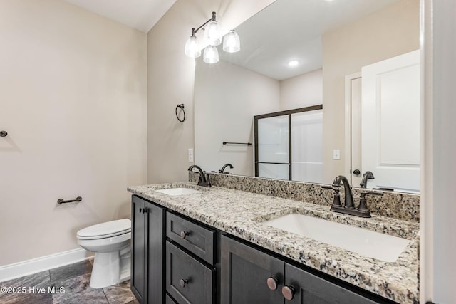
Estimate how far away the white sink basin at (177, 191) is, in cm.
182.8
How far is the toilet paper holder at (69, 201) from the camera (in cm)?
222.8
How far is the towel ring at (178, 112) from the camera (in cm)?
213.2
